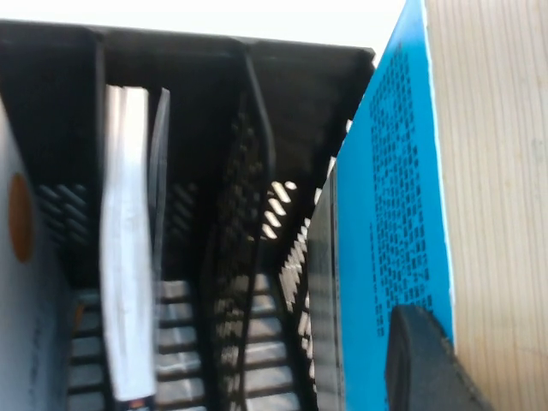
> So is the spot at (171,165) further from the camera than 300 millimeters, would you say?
yes
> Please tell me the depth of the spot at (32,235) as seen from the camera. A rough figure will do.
approximately 326 millimeters
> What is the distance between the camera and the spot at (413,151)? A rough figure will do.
approximately 128 millimeters
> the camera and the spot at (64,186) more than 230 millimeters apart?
yes
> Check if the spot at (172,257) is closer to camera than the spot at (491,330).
no
